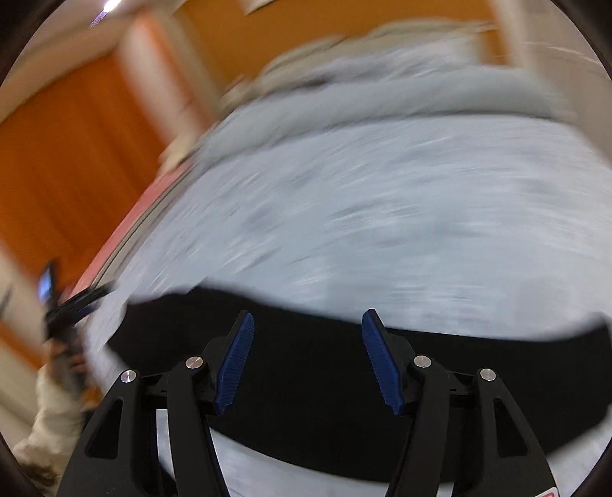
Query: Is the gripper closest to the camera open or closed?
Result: It is open.
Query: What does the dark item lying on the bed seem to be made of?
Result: Fabric
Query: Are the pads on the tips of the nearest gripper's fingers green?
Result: No, the pads on its fingertips are blue.
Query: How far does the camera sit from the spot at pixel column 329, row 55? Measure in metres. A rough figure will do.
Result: 1.24 m
